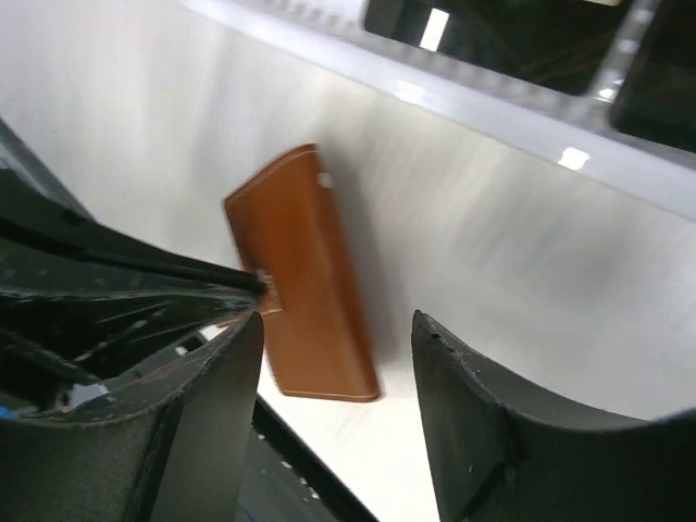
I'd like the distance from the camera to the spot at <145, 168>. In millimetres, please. 275 millimetres.
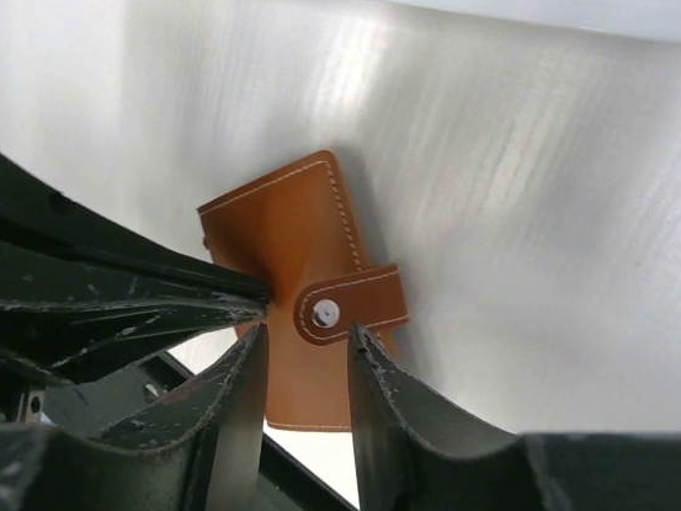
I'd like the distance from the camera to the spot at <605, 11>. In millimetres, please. 96 millimetres.
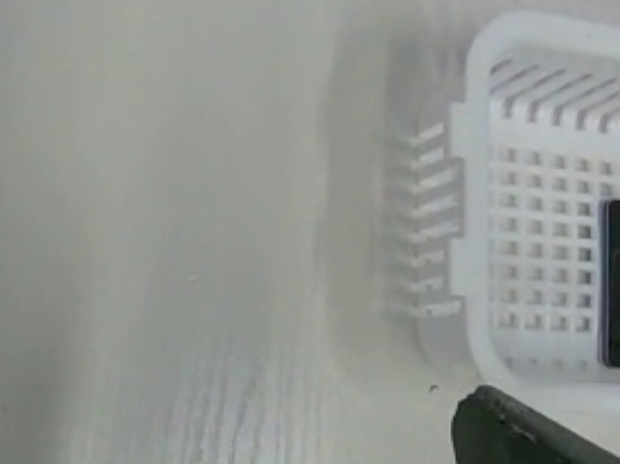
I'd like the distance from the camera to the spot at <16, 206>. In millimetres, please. 215 millimetres.
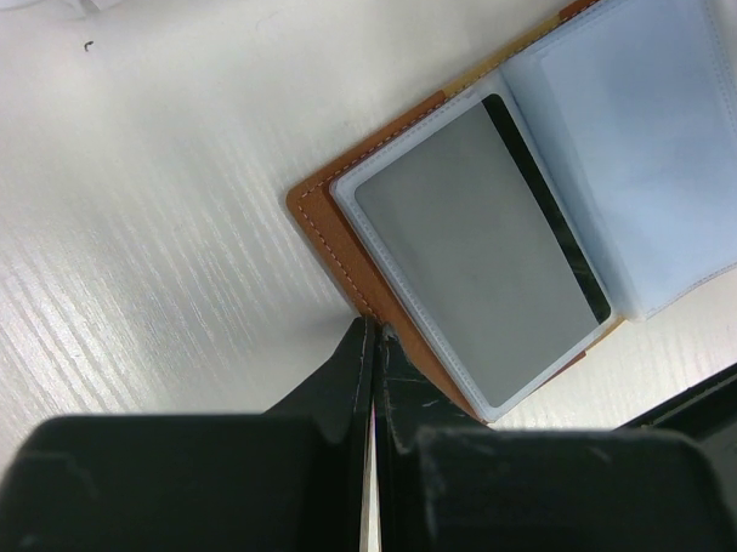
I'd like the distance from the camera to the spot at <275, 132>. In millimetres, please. 136 millimetres.
